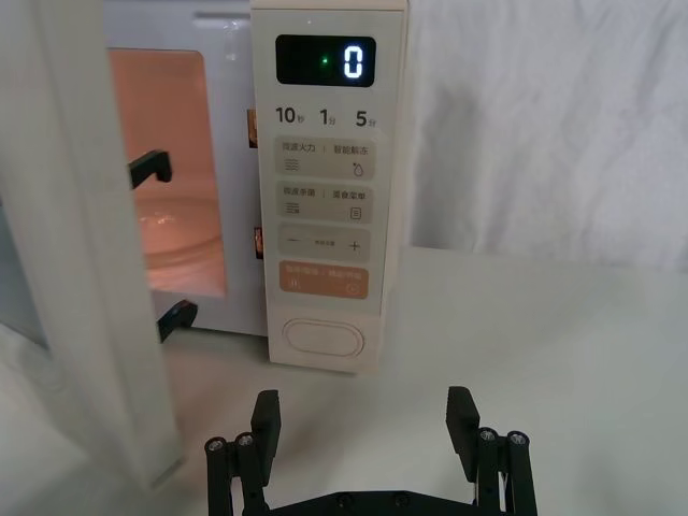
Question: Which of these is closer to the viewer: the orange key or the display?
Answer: display

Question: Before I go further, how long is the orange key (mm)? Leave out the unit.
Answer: 58

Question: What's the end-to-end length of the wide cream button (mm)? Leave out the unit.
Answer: 58

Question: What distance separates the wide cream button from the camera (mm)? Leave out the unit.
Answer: 296

